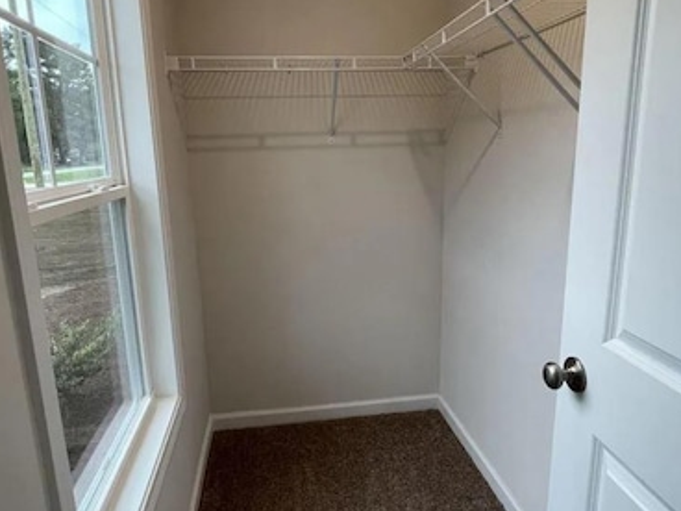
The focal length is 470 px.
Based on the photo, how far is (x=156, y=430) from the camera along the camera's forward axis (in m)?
1.46

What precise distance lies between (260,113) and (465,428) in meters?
1.72

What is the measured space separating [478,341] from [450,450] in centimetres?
56

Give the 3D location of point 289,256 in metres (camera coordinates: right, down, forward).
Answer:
(-0.24, 0.00, 2.23)

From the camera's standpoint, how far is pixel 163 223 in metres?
1.51

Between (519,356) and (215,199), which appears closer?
(519,356)

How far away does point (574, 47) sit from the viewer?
1.30 meters

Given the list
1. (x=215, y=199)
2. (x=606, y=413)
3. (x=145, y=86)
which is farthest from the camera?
(x=215, y=199)

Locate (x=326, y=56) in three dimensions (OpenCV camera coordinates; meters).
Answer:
(-0.06, -0.88, 1.99)

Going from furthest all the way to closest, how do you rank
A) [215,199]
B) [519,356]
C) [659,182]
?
[215,199], [519,356], [659,182]

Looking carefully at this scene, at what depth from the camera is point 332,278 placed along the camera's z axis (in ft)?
7.52

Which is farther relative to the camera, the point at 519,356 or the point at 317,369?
the point at 317,369

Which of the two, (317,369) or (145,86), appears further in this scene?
(317,369)

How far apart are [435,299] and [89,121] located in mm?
1740

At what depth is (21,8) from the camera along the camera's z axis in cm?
91

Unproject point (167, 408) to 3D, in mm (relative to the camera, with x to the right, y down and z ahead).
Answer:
(-576, 502, 1574)

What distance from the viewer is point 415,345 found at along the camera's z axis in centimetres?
246

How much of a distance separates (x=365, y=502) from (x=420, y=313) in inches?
35.7

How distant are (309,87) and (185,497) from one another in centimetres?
170

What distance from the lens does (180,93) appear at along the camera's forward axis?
1902mm

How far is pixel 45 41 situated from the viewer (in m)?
1.01

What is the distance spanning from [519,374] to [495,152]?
820mm

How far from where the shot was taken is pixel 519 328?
66.4 inches
